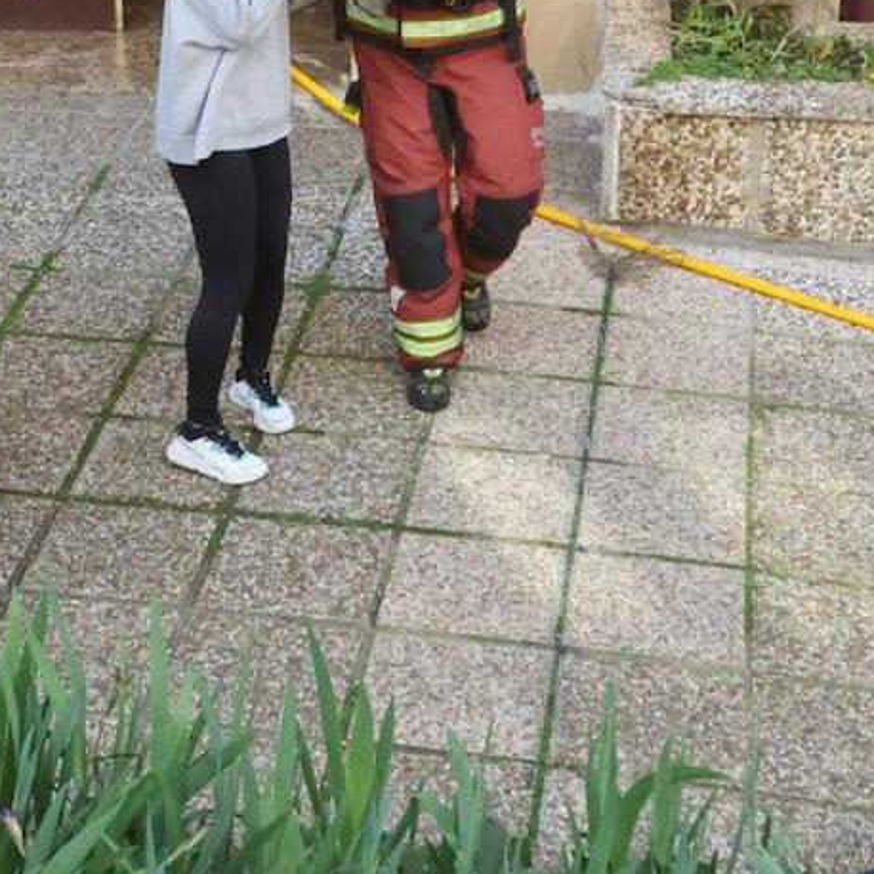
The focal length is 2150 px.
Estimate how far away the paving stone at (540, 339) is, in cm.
611.3
